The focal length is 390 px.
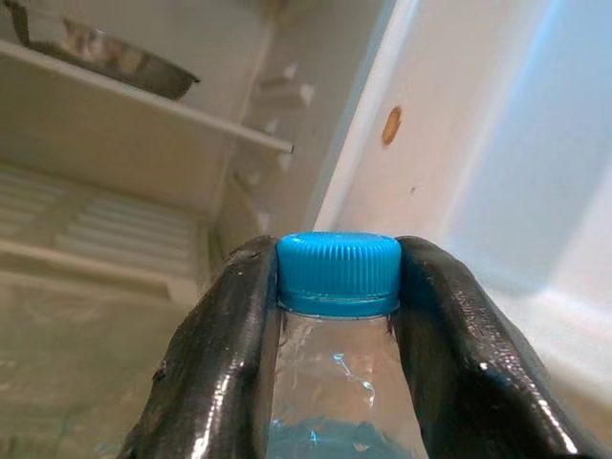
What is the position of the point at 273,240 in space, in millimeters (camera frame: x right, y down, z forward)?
(-8, 4, 95)

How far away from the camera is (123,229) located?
0.434m

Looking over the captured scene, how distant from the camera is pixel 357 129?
0.279m

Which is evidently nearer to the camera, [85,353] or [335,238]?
[335,238]

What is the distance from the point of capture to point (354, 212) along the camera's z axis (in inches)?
10.23

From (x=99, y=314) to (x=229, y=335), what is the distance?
14.14 inches

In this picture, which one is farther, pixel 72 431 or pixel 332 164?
pixel 72 431

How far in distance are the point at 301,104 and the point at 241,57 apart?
0.813 ft

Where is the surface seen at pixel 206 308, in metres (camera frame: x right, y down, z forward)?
(-0.018, 0.015, 0.068)

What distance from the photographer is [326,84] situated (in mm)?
351

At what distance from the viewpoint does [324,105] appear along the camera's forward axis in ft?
1.120

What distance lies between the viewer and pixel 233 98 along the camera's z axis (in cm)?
59.5

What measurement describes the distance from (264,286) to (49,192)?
48.7 cm

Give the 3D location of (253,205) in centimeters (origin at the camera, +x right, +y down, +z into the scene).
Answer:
(-6.2, -2.2, 46.3)

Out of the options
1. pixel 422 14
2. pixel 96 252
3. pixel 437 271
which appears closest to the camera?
pixel 437 271

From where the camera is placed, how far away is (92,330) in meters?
0.367

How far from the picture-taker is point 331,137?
31.2 centimetres

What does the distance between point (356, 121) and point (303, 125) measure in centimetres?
10.7

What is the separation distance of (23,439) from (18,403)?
0.043 m

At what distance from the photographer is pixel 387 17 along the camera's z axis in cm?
27.1

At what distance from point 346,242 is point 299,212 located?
248 millimetres

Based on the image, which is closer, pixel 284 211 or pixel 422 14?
pixel 422 14

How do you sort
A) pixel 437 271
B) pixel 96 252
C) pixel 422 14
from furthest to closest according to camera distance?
pixel 96 252 → pixel 422 14 → pixel 437 271
